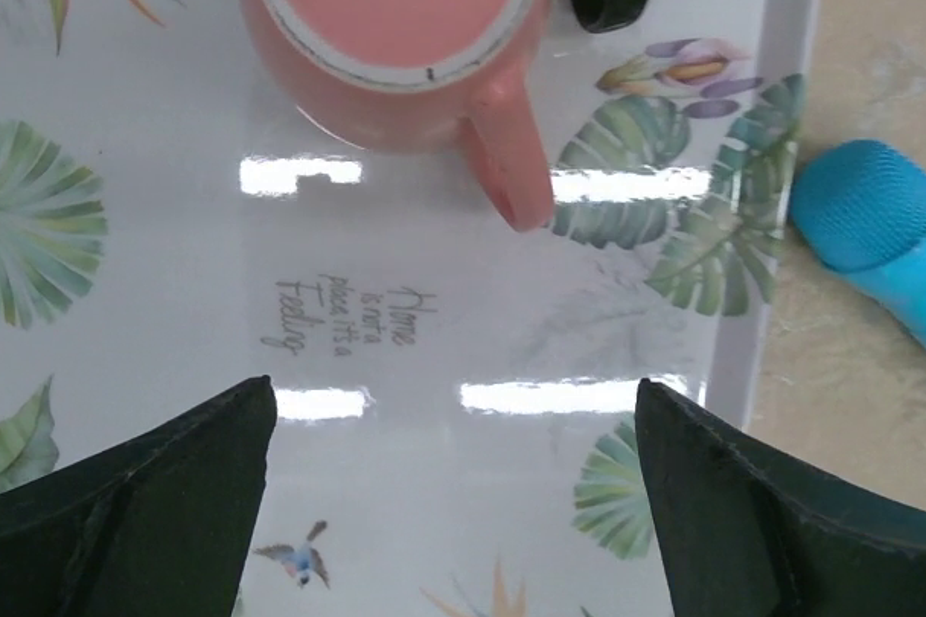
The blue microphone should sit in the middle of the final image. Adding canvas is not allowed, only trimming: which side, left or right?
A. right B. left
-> B
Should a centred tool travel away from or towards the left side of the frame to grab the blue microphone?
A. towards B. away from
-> B
